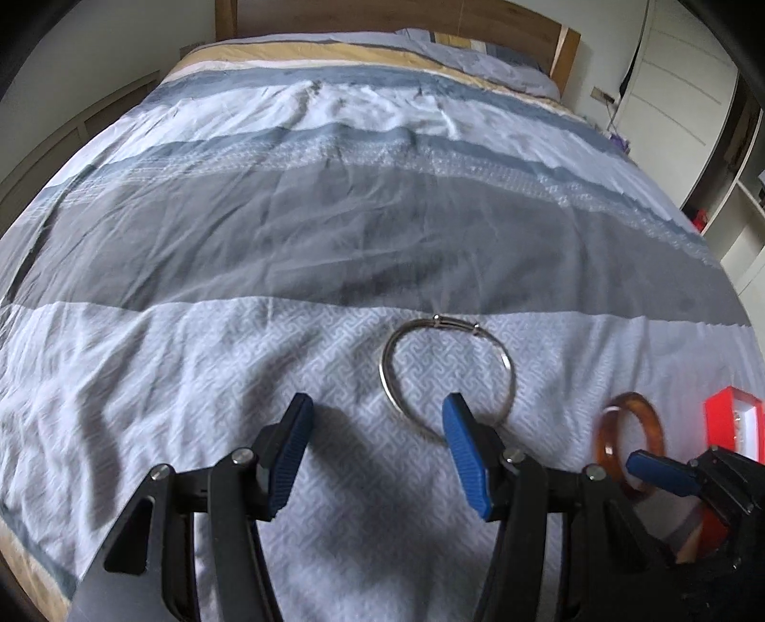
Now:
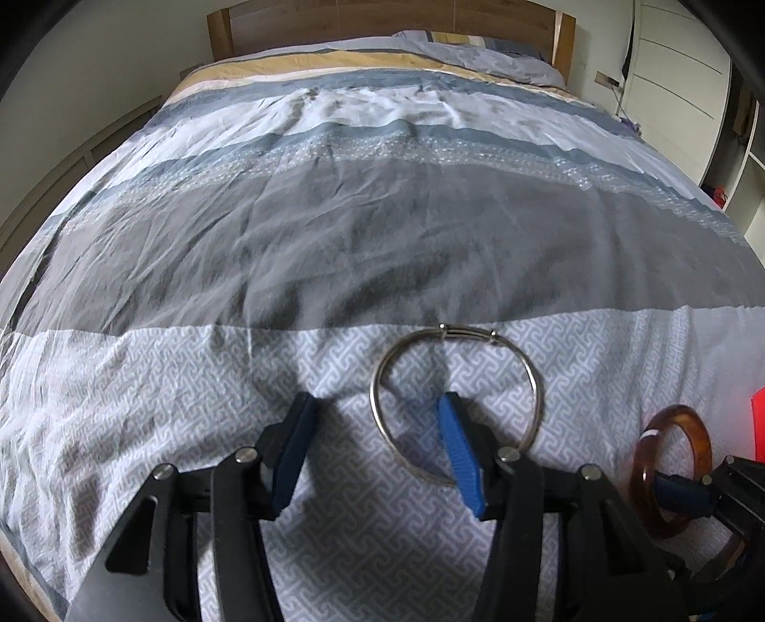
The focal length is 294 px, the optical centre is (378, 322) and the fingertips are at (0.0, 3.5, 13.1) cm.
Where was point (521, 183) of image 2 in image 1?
[506, 198]
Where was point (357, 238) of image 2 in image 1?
[368, 238]
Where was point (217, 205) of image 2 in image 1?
[234, 194]
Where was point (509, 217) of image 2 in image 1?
[493, 230]
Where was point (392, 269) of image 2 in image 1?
[397, 265]
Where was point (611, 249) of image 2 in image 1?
[579, 263]
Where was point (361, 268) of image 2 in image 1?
[372, 262]
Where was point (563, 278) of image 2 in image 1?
[534, 285]
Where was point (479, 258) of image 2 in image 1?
[466, 263]
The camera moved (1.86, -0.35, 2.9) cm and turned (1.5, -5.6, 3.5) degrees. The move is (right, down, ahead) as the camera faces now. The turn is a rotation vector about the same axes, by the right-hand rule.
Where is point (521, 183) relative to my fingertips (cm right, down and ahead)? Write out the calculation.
Match in image 1: (506, 198)
Lens distortion: too large to triangulate
Depth ≈ 19.8 cm
Right of the camera ≈ 11.6 cm
Down from the camera ≈ -11.3 cm
From the fingertips = (right, down, depth) − fingertips = (11.6, -11.3, 19.8) − (0.0, 3.5, 13.1) = (11.6, -14.8, 6.7) cm
Would closing now pinch that exact spot? no
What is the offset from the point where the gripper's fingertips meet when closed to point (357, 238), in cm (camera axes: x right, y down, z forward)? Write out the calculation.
Match in image 1: (368, 238)
Lens distortion: small
Corrected for the turn = (368, 238) rotated by (-1.5, 5.6, -3.5) degrees = (392, 246)
Parallax in x = 392 − 357 = 35 px
Pixels from centre = 392 − 378 = 14 px
Depth = (focal length × move right − pixels from centre × move ahead) ÷ parallax = (294 × 1.86 − 14 × 2.9) ÷ 35 = (546.84 − 40.6) ÷ 35 = 506.24 ÷ 35 = 14.5 cm
Right of the camera ≈ -1.1 cm
Down from the camera ≈ -4.3 cm
From the fingertips = (right, down, depth) − fingertips = (-1.1, -4.3, 14.5) − (0.0, 3.5, 13.1) = (-1.1, -7.8, 1.4) cm
Would closing now pinch that exact spot? no
